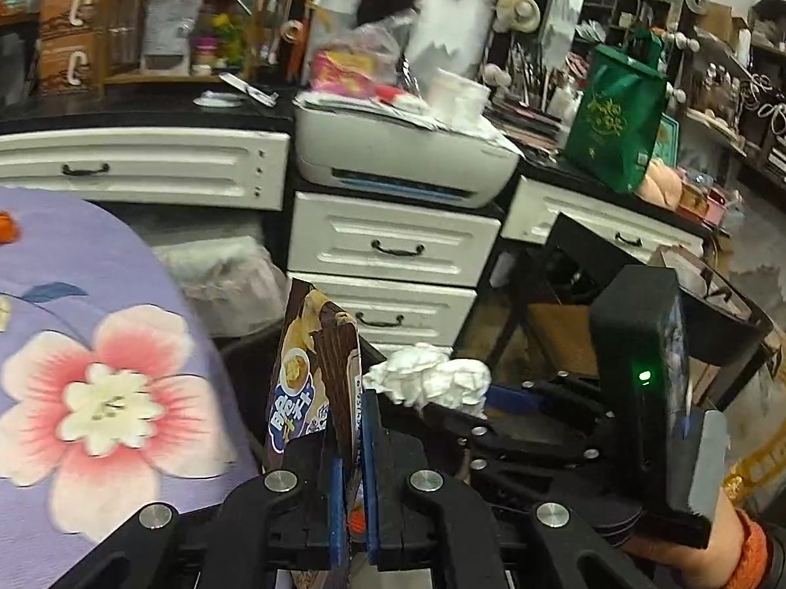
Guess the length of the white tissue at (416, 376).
71 millimeters
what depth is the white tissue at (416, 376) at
243 millimeters
